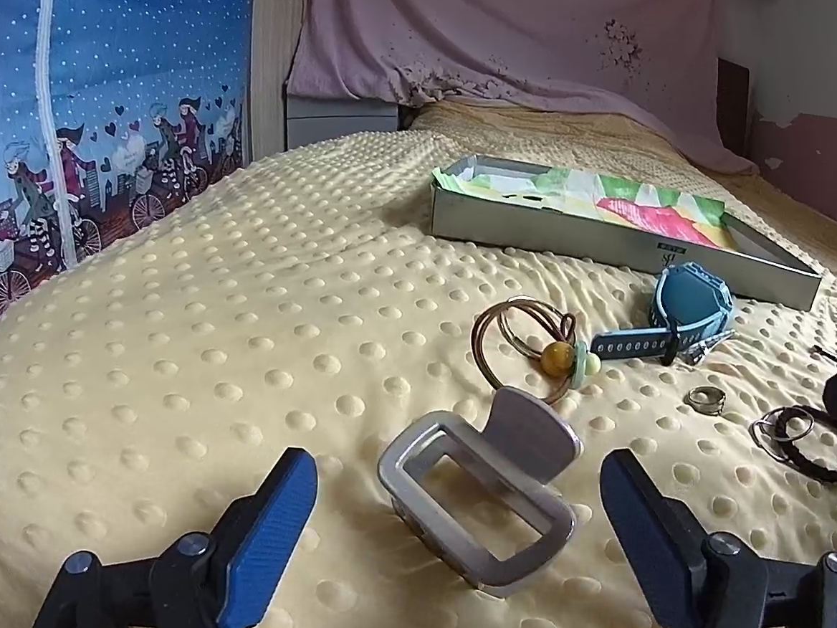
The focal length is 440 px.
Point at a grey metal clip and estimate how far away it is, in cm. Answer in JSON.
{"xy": [523, 445], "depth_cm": 13.6}
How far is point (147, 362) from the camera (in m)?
0.151
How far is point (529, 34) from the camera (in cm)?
145.2
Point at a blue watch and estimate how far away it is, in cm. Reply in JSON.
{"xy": [690, 309], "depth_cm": 26.7}
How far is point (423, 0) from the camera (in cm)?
133.7
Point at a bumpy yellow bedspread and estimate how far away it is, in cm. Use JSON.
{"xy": [292, 306], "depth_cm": 20.5}
